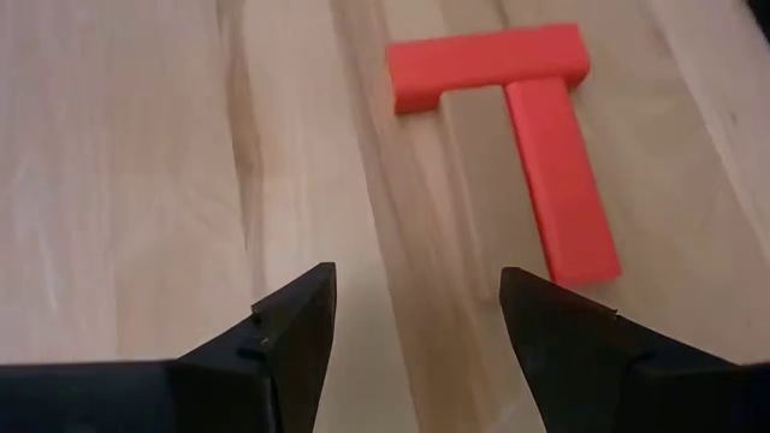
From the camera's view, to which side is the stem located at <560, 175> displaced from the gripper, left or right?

right

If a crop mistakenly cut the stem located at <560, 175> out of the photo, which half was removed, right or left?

right

